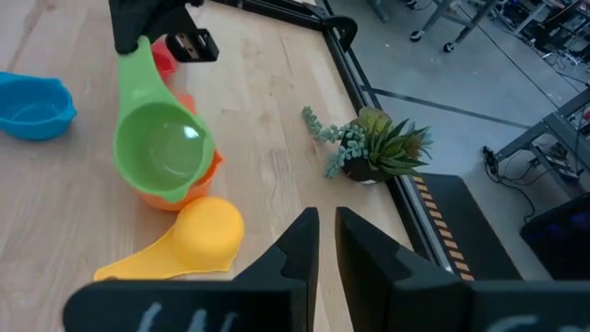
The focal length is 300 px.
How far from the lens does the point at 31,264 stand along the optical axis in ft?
0.783

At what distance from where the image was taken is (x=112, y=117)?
0.347 meters

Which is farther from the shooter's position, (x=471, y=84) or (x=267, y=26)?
(x=471, y=84)

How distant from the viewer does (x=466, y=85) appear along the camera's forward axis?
10.484 ft

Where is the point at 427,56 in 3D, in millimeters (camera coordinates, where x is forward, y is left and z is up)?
(3237, -1432, 1210)

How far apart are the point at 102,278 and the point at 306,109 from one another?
1.145ft

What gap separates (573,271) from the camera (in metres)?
1.722

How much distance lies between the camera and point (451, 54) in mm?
3575

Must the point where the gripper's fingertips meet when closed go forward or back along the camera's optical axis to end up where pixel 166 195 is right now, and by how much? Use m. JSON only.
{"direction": "forward", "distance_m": 0.142}

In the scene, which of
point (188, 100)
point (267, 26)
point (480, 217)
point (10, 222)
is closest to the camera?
point (10, 222)

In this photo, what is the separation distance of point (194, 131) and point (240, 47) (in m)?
0.316

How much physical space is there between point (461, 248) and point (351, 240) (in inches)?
73.44

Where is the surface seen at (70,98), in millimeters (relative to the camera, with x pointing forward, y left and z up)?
(302, 232, 71)

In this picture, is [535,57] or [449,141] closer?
[449,141]

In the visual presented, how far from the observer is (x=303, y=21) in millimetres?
663

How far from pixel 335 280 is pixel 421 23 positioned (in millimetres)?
4319

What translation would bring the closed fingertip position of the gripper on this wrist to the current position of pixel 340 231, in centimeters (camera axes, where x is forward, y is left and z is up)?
(-1.5, -0.3, -0.2)

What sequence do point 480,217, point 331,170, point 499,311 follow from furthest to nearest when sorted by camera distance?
point 480,217
point 331,170
point 499,311

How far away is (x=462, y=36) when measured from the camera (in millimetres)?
3500

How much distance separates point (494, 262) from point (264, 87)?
1.825 m

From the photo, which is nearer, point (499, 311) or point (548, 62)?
point (499, 311)

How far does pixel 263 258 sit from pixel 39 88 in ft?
1.196

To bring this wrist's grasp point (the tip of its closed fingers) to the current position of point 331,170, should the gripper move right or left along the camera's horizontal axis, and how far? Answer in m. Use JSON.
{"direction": "right", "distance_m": 0.038}

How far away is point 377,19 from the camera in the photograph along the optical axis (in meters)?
3.328

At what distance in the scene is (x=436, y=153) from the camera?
217.2 cm

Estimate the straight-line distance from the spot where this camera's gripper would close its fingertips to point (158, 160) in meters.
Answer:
0.213

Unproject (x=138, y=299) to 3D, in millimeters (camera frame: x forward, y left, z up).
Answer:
(35, 19, -16)
